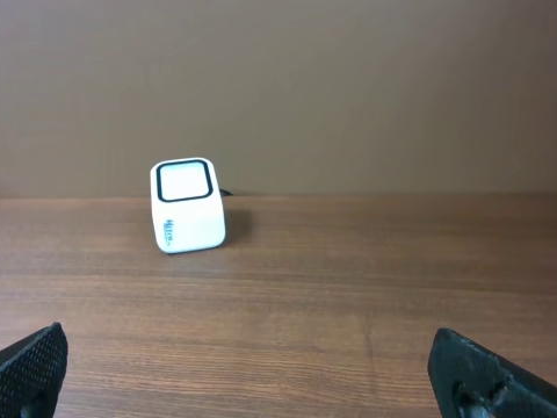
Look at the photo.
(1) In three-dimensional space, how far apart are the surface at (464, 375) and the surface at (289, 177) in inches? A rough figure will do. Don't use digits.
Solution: Twenty-two inches
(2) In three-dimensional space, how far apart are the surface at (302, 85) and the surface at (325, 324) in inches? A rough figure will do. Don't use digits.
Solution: Fourteen inches
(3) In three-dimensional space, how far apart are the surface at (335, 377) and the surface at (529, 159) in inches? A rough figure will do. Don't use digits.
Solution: Nineteen inches
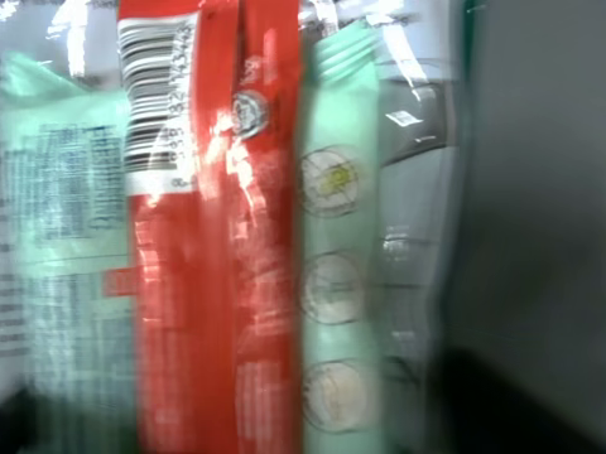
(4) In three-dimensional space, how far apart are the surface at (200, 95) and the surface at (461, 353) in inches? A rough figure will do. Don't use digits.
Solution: Three inches
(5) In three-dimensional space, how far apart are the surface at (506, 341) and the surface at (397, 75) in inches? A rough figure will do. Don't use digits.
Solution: Three inches
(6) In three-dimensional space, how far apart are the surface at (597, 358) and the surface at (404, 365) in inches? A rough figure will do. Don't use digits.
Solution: Two inches
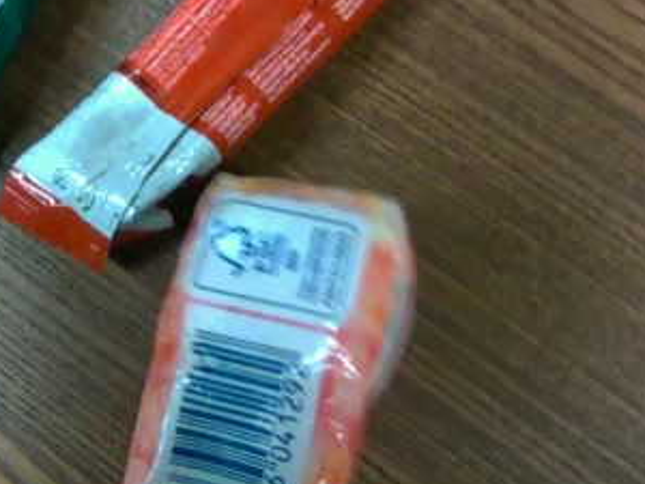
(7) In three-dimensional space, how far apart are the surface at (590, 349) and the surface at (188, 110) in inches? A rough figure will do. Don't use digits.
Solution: Three inches
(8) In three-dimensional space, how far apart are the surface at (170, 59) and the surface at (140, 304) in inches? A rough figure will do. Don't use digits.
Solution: Two inches
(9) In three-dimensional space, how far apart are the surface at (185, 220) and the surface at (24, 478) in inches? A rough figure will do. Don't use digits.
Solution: Two inches
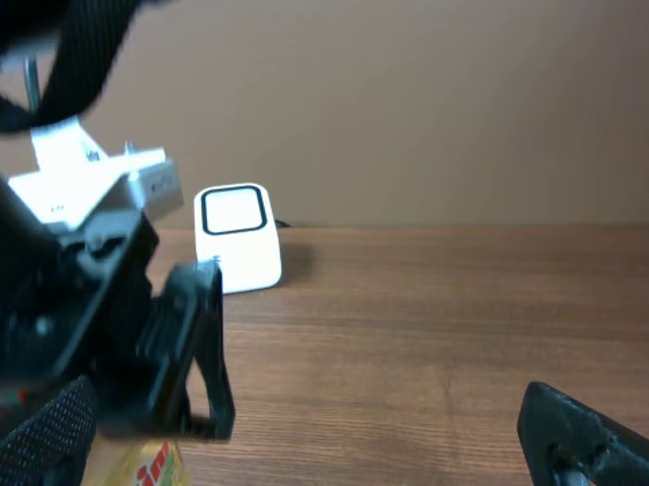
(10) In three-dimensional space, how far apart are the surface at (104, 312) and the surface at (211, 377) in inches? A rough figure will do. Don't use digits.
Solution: Three inches
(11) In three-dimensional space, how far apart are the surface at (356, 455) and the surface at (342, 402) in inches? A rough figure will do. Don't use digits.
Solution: Two inches
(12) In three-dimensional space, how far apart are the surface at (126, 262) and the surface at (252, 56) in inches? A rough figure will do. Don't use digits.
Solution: Nineteen inches
